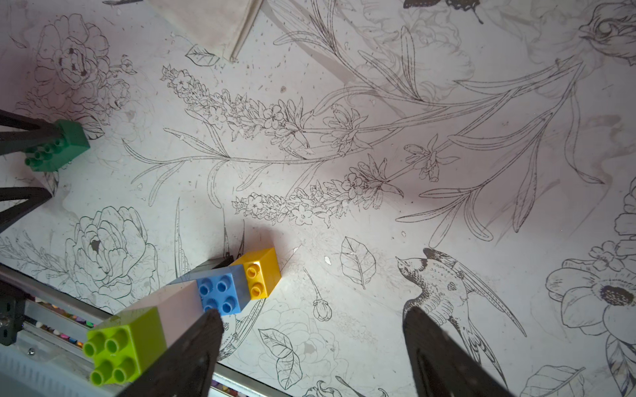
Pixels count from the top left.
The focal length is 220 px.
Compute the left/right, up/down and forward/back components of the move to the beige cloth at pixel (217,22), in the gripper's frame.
Left 0.096 metres; up 0.131 metres; forward 0.205 metres.
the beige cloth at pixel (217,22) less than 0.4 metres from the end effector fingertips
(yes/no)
Yes.
